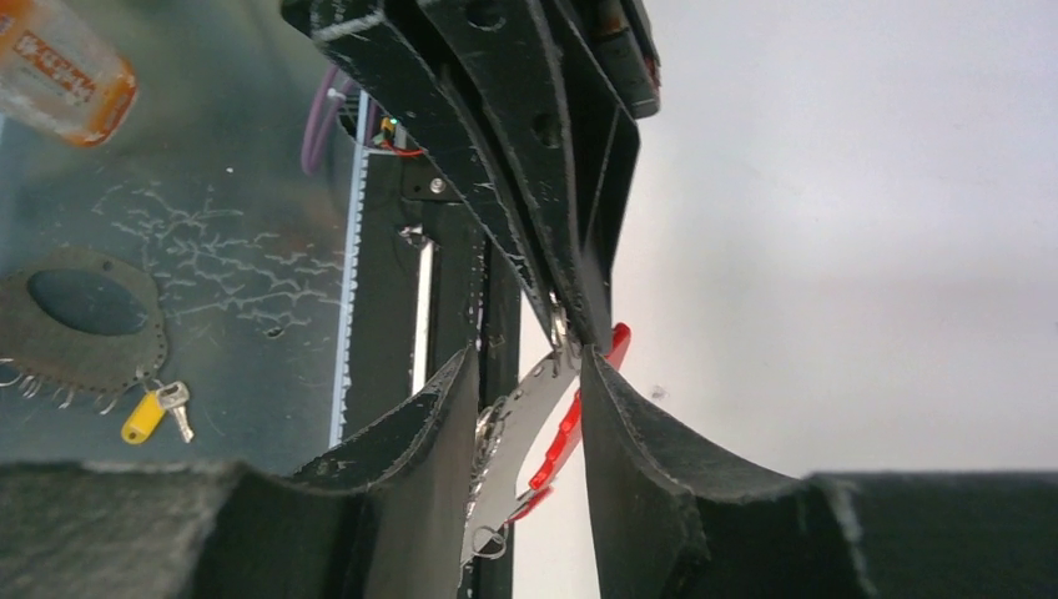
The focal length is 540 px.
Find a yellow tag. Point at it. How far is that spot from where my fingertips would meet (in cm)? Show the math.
Where the fingertips would meet: at (527, 360), depth ≈ 14.9 cm
Yellow tag: at (149, 412), depth ≈ 46.1 cm
Ahead = object depth - fingertip depth = 46.1 - 14.9 = 31.2 cm
Right of the fingertips ≈ -33.1 cm
Down from the fingertips ≈ 8.1 cm
Total distance = √(ahead² + right² + down²) = √(31.2² + (-33.1)² + 8.1²) = 46.2 cm
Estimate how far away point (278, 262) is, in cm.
49.2
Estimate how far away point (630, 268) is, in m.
0.515
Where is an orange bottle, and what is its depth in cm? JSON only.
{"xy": [67, 80], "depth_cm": 43.9}
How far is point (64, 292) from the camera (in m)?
0.478
